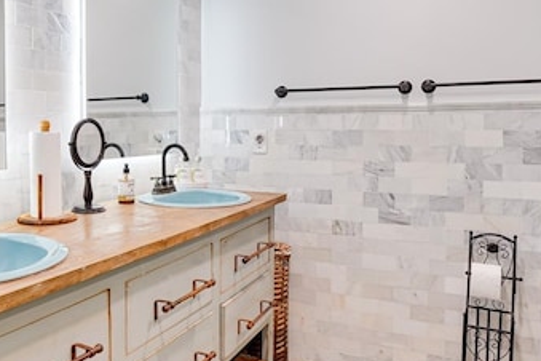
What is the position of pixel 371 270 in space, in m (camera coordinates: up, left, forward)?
(-0.45, -0.49, 2.73)

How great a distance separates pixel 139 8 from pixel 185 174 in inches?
34.4

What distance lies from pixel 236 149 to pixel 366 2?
3.42ft

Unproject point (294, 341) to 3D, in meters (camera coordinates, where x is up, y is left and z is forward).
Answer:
(-0.86, -0.11, 2.91)

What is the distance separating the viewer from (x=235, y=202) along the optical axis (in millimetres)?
2223

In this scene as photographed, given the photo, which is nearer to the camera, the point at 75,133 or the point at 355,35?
the point at 75,133

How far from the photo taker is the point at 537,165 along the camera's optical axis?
2.46 m

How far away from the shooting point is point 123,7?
231 centimetres

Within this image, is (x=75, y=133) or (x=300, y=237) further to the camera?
(x=300, y=237)

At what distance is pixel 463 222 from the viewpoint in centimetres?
258

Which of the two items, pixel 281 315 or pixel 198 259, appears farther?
pixel 281 315

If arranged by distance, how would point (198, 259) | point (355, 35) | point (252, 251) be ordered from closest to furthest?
1. point (198, 259)
2. point (252, 251)
3. point (355, 35)

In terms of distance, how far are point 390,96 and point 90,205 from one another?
1.57 metres

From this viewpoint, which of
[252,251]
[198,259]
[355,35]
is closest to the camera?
[198,259]

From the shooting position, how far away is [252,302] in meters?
2.28

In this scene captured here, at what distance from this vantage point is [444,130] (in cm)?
257

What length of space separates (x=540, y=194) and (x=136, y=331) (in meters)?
1.90

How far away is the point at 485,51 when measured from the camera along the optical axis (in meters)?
2.49

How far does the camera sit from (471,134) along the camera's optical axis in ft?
8.30

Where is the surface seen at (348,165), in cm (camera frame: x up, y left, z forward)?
(9, -39, 272)

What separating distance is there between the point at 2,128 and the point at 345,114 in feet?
5.51

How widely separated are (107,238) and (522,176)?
190 cm

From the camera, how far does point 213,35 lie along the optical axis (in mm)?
2939
